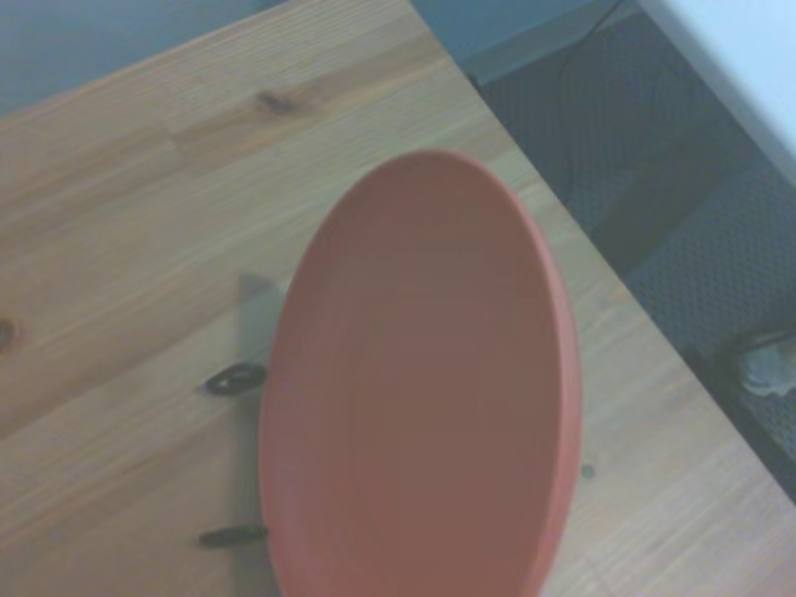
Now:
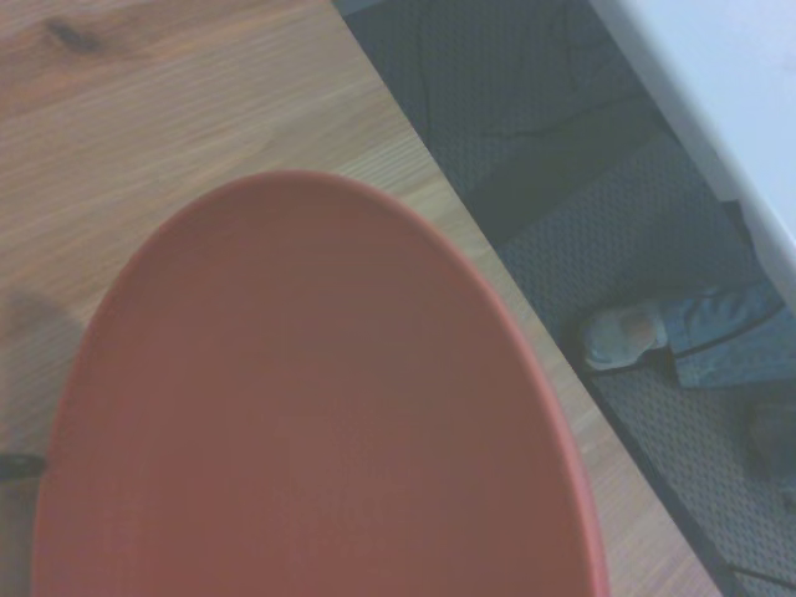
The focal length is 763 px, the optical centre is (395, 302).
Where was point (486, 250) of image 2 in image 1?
[581, 235]
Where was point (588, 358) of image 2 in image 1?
[745, 382]
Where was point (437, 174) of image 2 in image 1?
[536, 179]
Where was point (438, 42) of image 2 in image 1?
[575, 92]
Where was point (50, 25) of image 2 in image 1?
[261, 96]
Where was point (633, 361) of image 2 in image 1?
[794, 384]
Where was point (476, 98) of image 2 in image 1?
[615, 139]
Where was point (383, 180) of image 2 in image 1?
hidden
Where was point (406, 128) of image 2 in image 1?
[513, 147]
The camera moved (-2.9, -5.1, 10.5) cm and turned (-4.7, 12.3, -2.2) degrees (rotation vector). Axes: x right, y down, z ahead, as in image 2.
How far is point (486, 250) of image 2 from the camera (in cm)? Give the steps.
Same point in image 1: (581, 235)
Lens distortion: small
Corrected for the turn = (581, 235) rotated by (4.7, -12.3, 2.2) degrees = (418, 178)
Shift in y = 178 - 250 = -72 px
Pixels from centre = 178 - 302 = -124 px
Depth = (focal length * move down - pixels from centre * move ahead) / shift = (763 * (-5.1) - (-124) * 10.5) / (-72) = (-3891.3 - (-1302)) / (-72) = -2589.3 / (-72) = 36.0 cm
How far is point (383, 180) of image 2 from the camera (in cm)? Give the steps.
Same point in image 1: hidden, so can't triangulate
Estimated depth: about 34.9 cm
